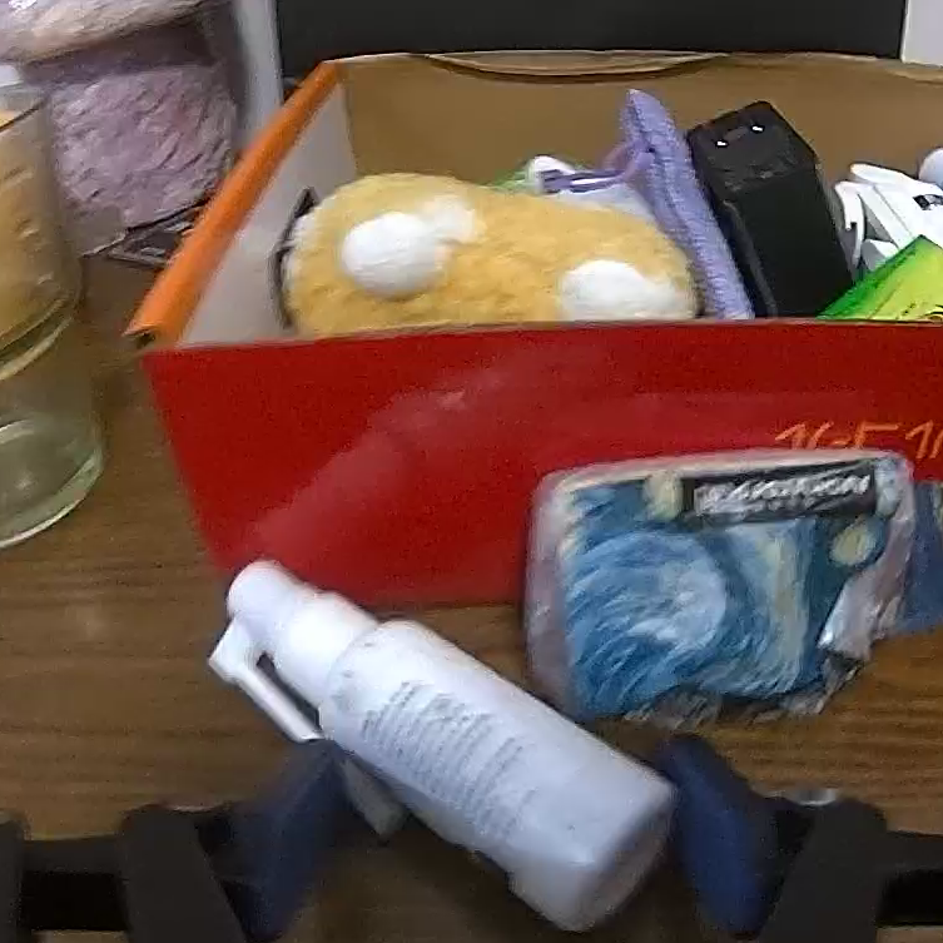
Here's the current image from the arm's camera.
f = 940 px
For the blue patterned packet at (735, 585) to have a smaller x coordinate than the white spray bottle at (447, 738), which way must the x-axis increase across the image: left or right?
left

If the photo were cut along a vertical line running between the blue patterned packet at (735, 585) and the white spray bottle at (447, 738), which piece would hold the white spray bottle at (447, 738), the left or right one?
left

